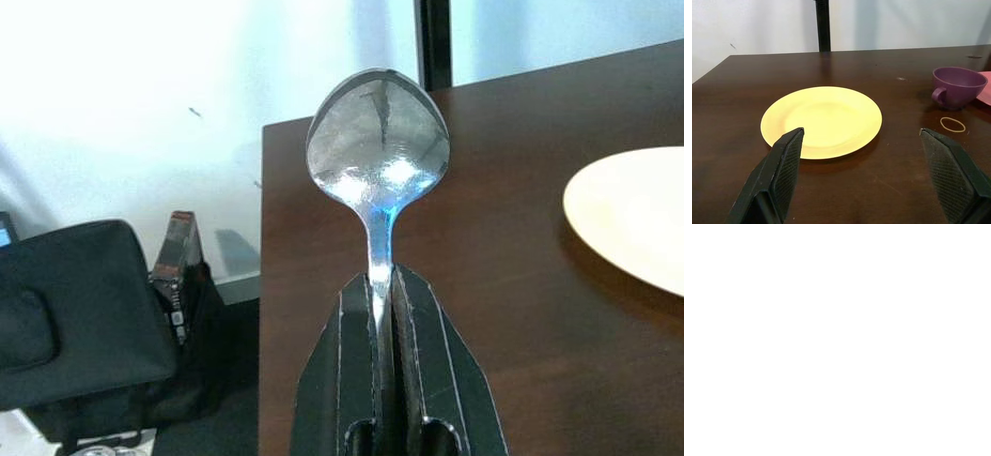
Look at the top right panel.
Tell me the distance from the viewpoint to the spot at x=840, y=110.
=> 0.344 metres.
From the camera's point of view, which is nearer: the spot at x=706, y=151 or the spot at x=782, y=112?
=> The spot at x=706, y=151.
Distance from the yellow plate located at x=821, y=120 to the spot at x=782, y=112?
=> 0.072 metres.
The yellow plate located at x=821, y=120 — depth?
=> 0.328 metres.
